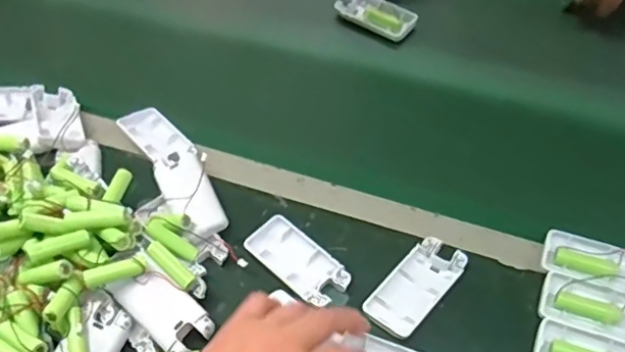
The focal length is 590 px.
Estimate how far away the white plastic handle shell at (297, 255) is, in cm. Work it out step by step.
Edge pixels: (263, 223), (345, 291)
Real size ≈ 9.2 cm
Apparent size = √((345 − 263)² + (291 − 223)²) = 107 px
Distance = focal length × real size / apparent size = 590 × 9.2 / 107 = 50.7 cm
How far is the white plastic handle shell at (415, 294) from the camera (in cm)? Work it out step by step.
Edge pixels: (458, 249), (387, 331)
Real size ≈ 9.1 cm
Apparent size = √((458 − 387)² + (331 − 249)²) = 108 px
Distance = focal length × real size / apparent size = 590 × 9.1 / 108 = 49.7 cm
